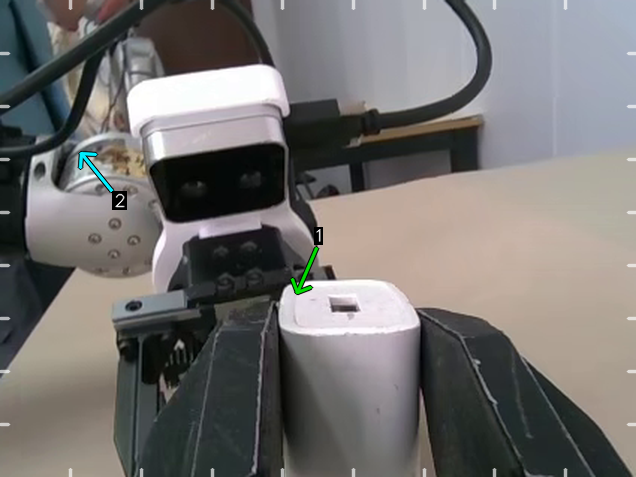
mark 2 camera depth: 10.0 inches
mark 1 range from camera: 4.0 inches
